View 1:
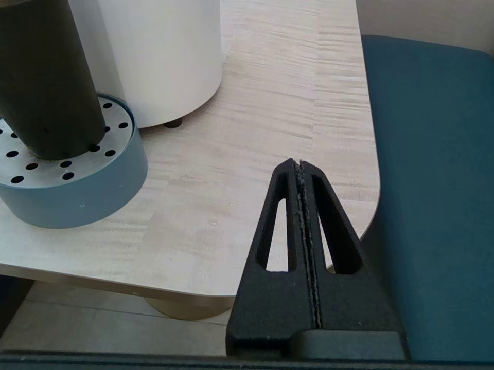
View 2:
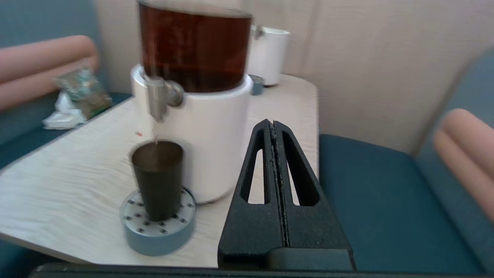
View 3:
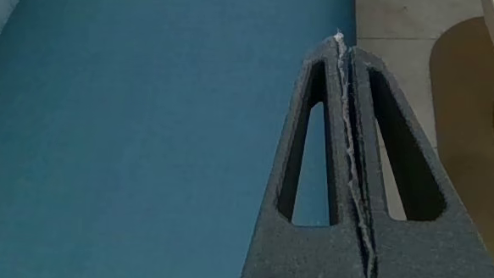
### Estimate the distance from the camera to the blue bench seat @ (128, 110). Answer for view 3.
28.7 inches

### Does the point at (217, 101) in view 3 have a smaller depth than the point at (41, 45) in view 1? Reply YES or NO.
NO

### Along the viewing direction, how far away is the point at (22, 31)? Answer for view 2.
43.5 inches

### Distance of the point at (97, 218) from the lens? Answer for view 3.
25.4 inches

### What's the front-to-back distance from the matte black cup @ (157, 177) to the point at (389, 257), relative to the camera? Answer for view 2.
17.3 inches

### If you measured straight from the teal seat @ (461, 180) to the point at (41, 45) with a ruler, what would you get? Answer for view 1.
30.7 inches

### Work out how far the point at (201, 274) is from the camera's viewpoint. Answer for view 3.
23.1 inches

